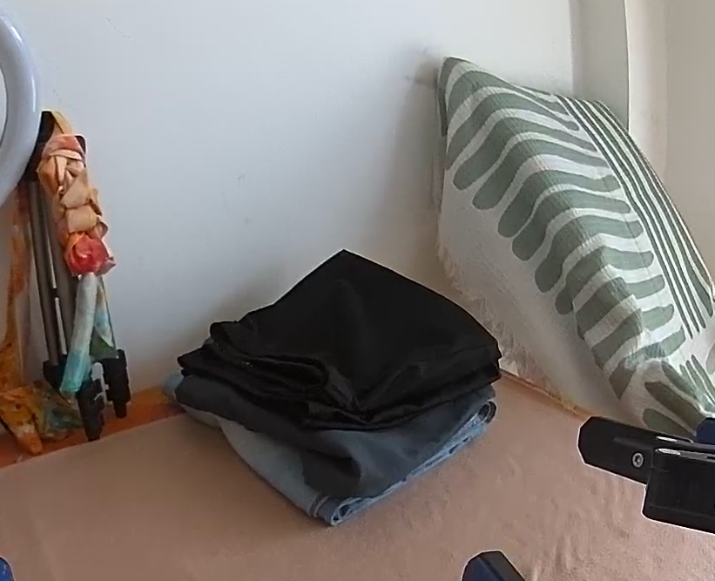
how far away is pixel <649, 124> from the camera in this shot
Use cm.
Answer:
113.9 cm.
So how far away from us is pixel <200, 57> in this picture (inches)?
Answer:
21.3 in.
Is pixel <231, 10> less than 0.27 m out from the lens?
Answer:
No.
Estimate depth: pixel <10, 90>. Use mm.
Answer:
352 mm.
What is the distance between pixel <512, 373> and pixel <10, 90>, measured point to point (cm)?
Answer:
64.0 cm.
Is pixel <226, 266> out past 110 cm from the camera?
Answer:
No.
